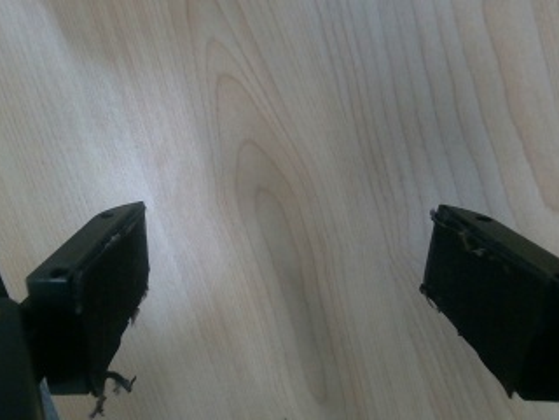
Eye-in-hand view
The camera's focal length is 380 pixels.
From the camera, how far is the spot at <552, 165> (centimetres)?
17.4
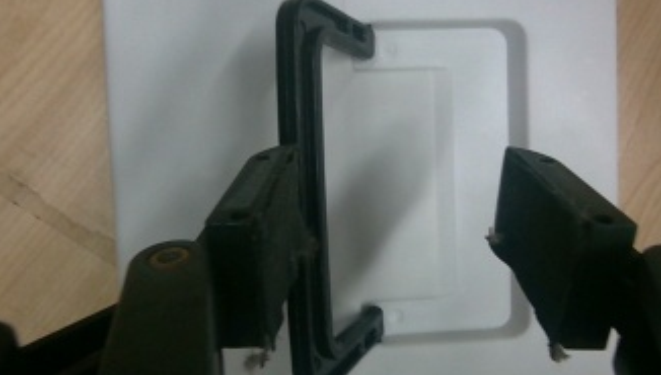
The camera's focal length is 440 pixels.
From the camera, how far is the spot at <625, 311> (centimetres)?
7.0
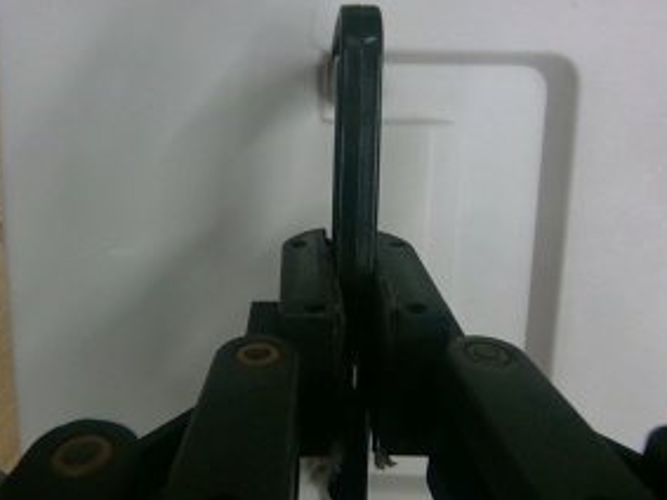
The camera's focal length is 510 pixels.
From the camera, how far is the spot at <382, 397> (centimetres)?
7.7
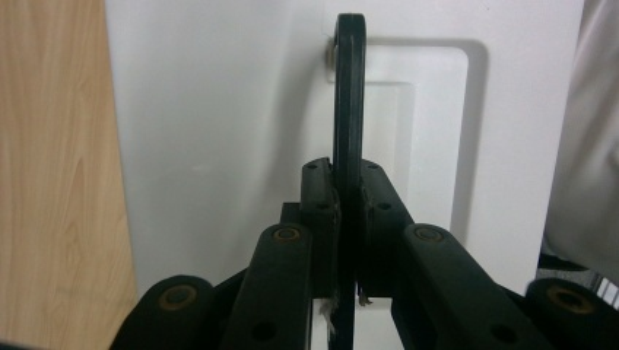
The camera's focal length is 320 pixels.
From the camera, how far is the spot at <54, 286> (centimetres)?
36.6
